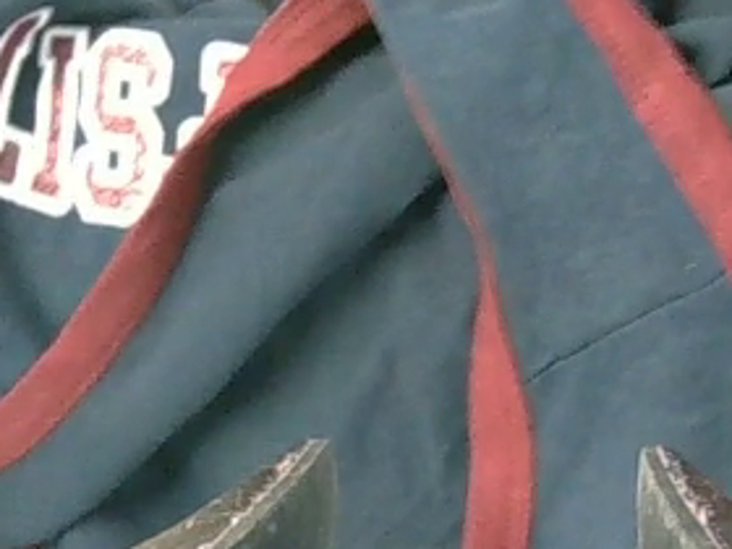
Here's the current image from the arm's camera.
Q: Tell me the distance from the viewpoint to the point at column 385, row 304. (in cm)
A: approximately 26.5 centimetres
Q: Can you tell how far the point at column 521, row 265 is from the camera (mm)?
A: approximately 237 millimetres
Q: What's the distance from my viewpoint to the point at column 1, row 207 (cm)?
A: approximately 30.3 centimetres
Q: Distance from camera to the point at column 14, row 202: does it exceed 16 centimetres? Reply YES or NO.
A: YES
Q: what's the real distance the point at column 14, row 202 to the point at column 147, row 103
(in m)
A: approximately 0.046 metres
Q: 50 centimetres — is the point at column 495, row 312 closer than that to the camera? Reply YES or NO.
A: YES
